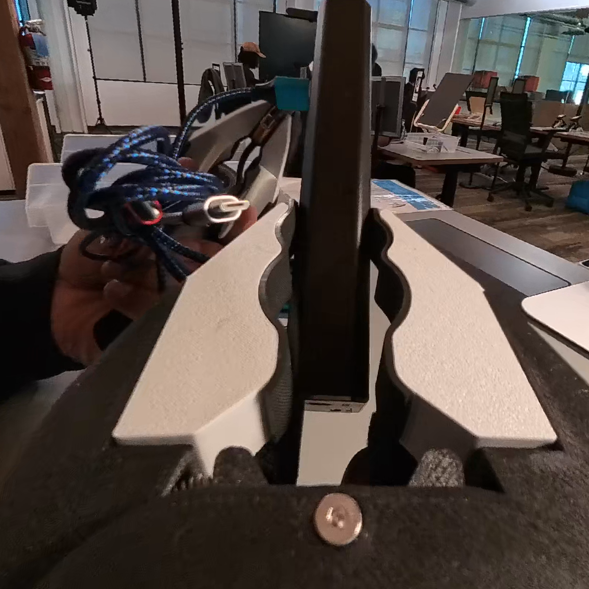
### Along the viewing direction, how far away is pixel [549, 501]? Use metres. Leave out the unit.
0.057

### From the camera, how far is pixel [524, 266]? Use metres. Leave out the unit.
0.501

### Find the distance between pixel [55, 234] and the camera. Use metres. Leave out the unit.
0.537

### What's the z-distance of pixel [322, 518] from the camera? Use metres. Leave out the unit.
0.056

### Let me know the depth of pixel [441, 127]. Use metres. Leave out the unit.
2.652

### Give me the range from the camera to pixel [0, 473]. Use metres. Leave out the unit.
0.256

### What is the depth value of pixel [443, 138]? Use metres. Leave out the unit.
2.398

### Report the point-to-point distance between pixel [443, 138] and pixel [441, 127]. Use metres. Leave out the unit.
0.328

